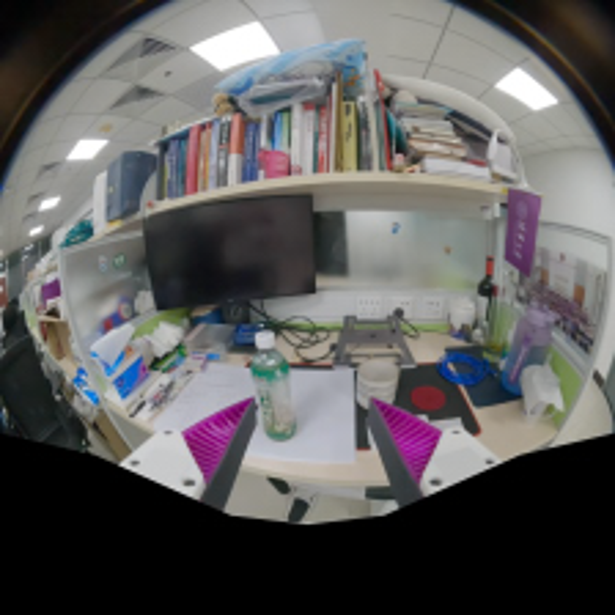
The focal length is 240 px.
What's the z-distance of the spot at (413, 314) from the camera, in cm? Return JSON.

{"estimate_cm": 77.3}

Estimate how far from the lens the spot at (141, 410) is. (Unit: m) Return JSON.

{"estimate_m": 0.451}

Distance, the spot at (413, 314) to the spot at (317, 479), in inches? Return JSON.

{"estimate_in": 24.6}

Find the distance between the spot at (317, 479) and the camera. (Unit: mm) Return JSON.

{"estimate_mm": 322}

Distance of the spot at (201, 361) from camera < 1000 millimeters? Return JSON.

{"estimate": true}

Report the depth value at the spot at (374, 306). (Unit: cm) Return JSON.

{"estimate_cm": 79.1}

